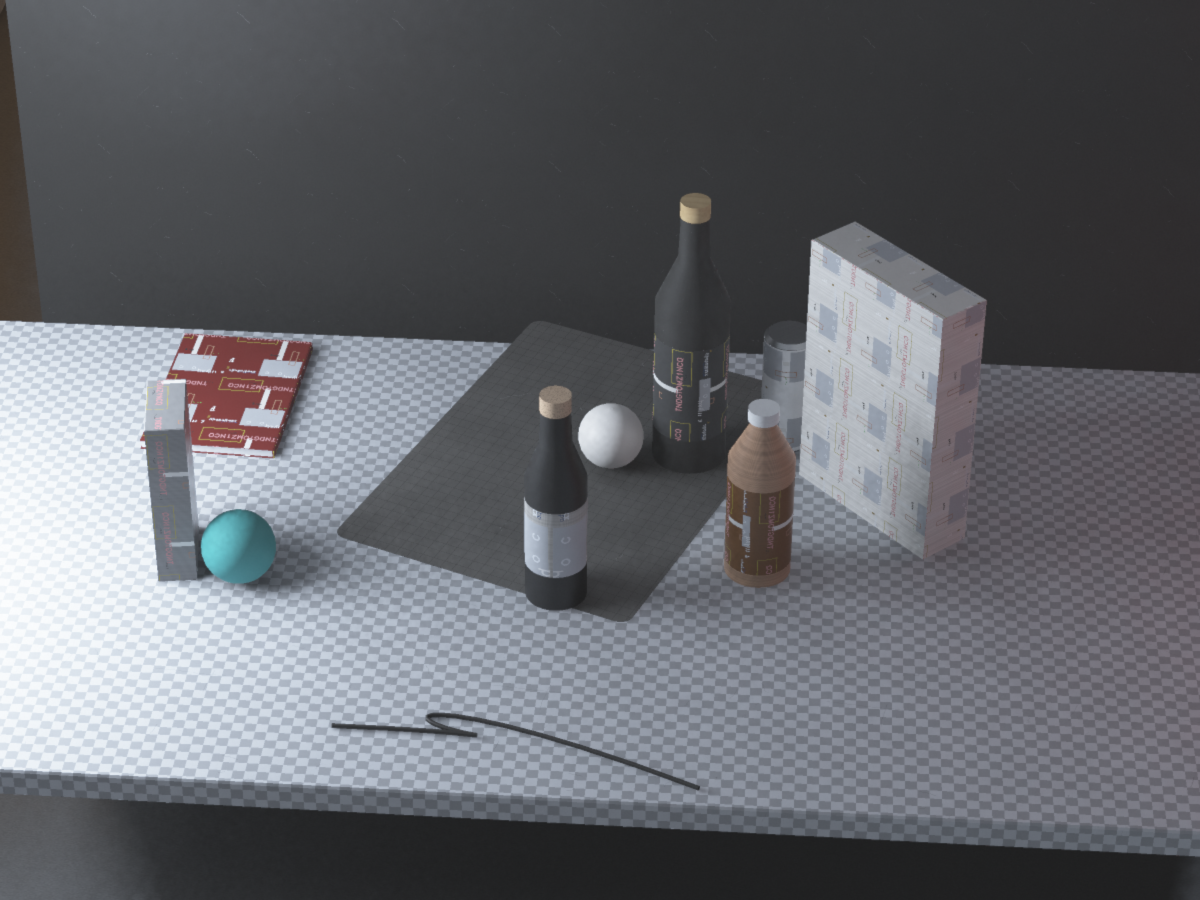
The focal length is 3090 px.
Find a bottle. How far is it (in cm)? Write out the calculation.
Position in the image: (760, 501)
Endpoints: (727, 491), (793, 495)
Apparent size = √((793 − 727)² + (495 − 491)²) = 66 px
Physical size ≈ 6.3 cm
Distance from the camera = focal length × physical size / apparent size = 3090 × 6.3 / 66 = 295.0 cm
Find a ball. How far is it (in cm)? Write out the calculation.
Position in the image: (610, 435)
Endpoints: (611, 403), (611, 467)
Apparent size = 467 − 403 = 64 px
Physical size ≈ 6.5 cm
Distance from the camera = focal length × physical size / apparent size = 3090 × 6.5 / 64 = 313.8 cm
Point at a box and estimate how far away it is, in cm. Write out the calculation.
Position in the image: (171, 479)
Endpoints: (163, 380), (180, 580)
Apparent size = √((180 − 163)² + (580 − 380)²) = 201 px
Physical size ≈ 19.9 cm
Distance from the camera = focal length × physical size / apparent size = 3090 × 19.9 / 201 = 305.9 cm
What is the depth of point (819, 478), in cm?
313.8
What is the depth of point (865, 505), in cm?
309.1
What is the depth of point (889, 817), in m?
2.739
